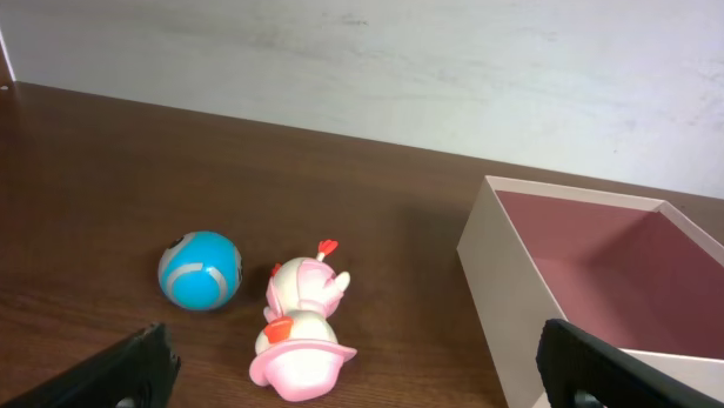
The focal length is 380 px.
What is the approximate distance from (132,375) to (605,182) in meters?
0.725

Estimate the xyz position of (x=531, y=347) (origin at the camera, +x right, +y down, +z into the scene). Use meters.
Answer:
(0.117, 0.098, 0.260)

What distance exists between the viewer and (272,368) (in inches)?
8.94

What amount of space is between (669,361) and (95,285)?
39.1 cm

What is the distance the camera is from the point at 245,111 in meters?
0.613

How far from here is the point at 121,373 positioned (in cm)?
7.4

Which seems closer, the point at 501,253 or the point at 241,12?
the point at 501,253

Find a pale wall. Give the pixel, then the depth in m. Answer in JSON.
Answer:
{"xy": [455, 65], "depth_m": 0.564}

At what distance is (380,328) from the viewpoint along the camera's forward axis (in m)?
0.310

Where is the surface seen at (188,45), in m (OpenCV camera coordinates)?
(-0.258, -0.236, 0.564)

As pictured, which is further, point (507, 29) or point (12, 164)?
point (507, 29)

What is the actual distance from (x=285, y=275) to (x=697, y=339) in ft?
1.182

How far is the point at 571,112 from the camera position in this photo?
0.593 m

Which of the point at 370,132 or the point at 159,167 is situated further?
the point at 370,132

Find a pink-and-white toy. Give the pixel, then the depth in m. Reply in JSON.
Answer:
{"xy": [301, 327], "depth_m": 0.238}

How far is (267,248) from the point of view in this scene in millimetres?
370

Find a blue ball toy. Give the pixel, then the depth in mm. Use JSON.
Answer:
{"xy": [200, 271], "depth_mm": 263}

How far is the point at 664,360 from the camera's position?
0.203 meters

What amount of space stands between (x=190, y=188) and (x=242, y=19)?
0.271m

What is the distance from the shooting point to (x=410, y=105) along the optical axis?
1.963ft
